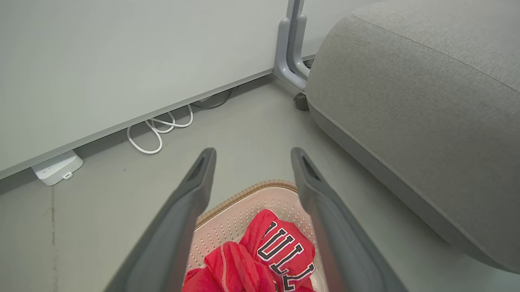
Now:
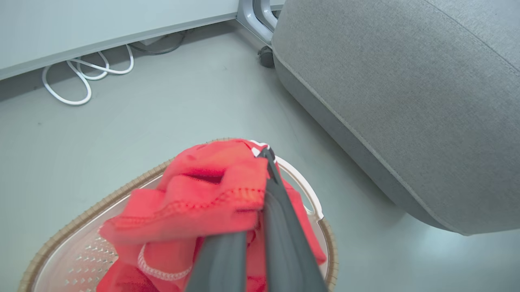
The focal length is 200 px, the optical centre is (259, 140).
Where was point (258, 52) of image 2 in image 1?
[294, 98]
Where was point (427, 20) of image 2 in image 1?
[444, 68]
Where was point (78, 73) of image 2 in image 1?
[152, 128]
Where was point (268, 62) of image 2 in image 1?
[303, 106]
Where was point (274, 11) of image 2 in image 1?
[305, 61]
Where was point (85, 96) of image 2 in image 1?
[158, 146]
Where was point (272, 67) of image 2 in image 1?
[307, 110]
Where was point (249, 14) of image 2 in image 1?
[284, 68]
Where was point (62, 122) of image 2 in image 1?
[141, 168]
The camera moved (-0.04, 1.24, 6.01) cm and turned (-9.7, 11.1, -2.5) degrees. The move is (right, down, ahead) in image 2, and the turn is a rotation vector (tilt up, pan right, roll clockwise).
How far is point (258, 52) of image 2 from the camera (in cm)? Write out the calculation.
In image 1: (294, 98)
Lens distortion: small
Without the rotation = (294, 98) rotated by (9.7, -11.1, 2.5) degrees = (258, 63)
Parallax in y = 63 − 52 = 11 px
Pixels from centre = 63 − 140 = -77 px
Depth = (focal length × move down − pixels from centre × move ahead) ÷ parallax = (200 × 1.24 − (-77) × 6.01) ÷ 11 = (248 − (-462.77)) ÷ 11 = 710.77 ÷ 11 = 64.6 cm
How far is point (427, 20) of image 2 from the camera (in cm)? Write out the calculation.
In image 1: (444, 68)
Lens distortion: too large to triangulate
Depth ≈ 25.2 cm
